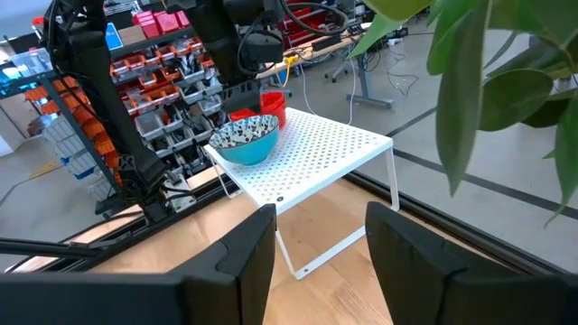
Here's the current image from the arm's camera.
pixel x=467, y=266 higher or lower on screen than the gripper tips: lower
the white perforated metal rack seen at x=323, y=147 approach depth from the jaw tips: 35.6 cm
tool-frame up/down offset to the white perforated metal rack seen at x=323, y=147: down by 8.5 cm
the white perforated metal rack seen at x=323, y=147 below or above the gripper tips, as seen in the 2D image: above
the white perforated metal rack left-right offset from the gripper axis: right by 4.2 cm
